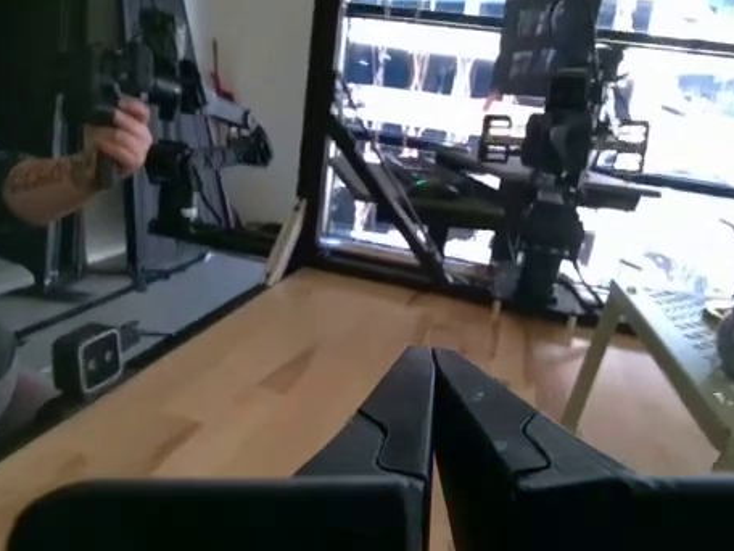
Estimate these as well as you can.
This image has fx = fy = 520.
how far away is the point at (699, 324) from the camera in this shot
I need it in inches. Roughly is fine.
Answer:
Approximately 13 inches.
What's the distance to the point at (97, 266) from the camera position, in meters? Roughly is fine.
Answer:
Approximately 2.88 meters.
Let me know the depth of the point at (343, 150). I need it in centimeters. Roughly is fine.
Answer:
Approximately 77 centimeters.
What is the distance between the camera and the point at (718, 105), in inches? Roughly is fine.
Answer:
Approximately 116 inches.
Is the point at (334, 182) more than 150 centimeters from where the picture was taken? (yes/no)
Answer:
No.
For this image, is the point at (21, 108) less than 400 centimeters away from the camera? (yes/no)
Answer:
Yes.
